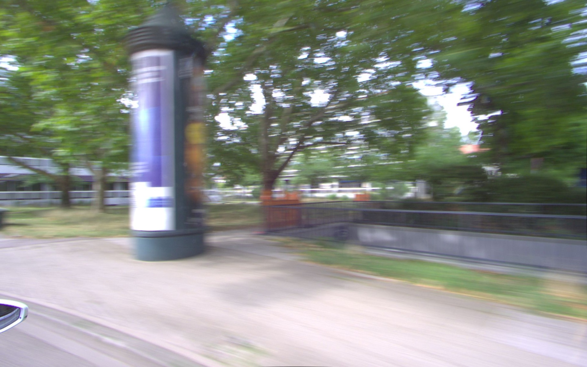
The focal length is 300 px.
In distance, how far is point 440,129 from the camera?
40.3 meters

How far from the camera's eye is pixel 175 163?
232 inches

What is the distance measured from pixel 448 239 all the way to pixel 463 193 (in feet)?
6.42

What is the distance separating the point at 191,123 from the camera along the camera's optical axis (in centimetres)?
617

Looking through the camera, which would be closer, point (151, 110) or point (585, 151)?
point (151, 110)

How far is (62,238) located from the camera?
8.57m

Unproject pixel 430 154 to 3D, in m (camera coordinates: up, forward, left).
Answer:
(2.81, 25.50, -11.65)

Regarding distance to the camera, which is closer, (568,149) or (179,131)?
(179,131)

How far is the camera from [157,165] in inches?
231

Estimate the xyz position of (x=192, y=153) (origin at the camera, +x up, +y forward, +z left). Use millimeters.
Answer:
(701, 6148, 2086)

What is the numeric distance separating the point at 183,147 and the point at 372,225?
7.98 metres

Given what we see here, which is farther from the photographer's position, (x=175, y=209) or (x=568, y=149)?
(x=568, y=149)

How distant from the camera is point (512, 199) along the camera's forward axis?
9532mm

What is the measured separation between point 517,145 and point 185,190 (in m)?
14.1

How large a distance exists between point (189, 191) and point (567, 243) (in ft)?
30.4

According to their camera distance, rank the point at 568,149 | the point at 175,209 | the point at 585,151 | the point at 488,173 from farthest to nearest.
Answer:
the point at 568,149 > the point at 585,151 > the point at 488,173 > the point at 175,209

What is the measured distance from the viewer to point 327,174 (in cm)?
4004

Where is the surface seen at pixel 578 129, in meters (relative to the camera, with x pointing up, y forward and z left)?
(3.40, 17.80, -16.88)

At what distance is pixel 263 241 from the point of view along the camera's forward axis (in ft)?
26.5

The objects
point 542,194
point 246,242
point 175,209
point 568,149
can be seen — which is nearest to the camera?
point 175,209

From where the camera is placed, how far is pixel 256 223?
41.4 feet

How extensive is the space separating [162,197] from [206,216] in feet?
3.57

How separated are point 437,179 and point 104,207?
1710cm
